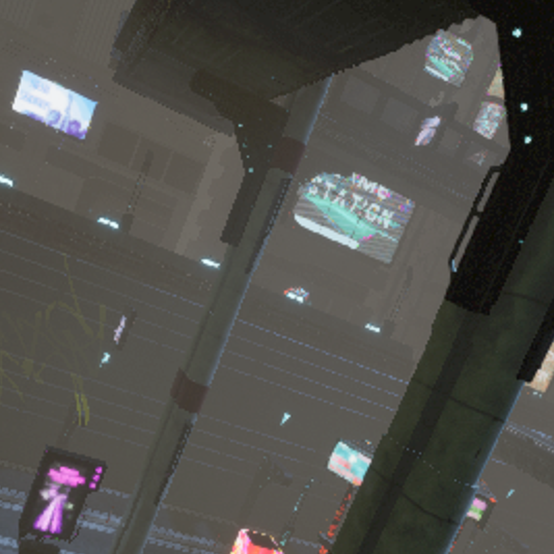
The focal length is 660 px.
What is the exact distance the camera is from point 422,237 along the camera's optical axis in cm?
6102

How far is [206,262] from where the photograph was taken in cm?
3940

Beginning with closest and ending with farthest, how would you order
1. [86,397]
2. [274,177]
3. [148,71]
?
1. [274,177]
2. [148,71]
3. [86,397]

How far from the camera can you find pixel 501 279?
10.8 meters

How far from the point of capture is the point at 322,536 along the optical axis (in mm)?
28360

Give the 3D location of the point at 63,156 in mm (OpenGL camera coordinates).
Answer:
(-15582, 8387, -48381)

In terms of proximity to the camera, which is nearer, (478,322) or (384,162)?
(478,322)

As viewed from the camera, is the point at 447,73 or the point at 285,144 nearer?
the point at 285,144

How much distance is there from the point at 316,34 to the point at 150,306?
73.5 feet

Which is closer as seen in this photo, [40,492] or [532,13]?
[532,13]

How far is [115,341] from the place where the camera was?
114ft

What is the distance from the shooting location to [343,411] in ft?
135

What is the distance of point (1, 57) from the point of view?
152 feet

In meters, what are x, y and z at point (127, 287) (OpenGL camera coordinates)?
(-8.25, -0.73, -35.86)

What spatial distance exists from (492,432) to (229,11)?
12.2 meters

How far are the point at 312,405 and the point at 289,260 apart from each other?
13.9 metres

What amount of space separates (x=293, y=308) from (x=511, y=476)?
20.3 meters

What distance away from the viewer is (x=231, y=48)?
20.1m

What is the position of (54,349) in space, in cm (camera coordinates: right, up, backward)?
(-1218, -406, -3504)

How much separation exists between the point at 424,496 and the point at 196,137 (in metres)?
44.2

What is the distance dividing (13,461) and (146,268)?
43.1 feet

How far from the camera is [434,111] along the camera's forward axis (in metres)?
39.9

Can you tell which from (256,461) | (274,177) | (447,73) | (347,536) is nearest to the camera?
(347,536)
